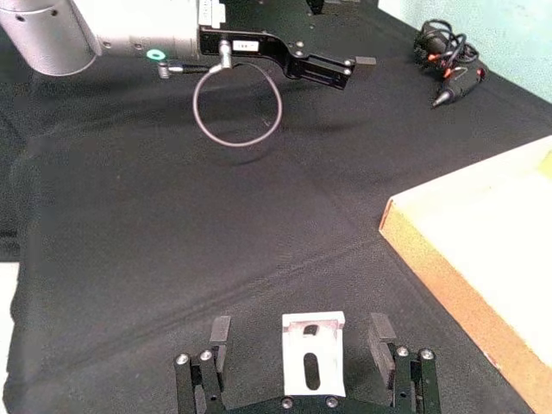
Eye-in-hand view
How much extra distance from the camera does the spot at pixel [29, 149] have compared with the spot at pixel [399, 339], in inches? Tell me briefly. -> By about 4.7 inches.
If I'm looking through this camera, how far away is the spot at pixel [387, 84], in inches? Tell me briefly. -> Roughly 17.8 inches from the viewpoint.
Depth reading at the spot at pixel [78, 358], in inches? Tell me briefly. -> Approximately 8.4 inches.
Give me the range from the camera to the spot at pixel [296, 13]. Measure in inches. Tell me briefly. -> 11.2 inches or so.
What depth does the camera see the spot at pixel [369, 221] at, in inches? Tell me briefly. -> Its depth is about 11.5 inches.
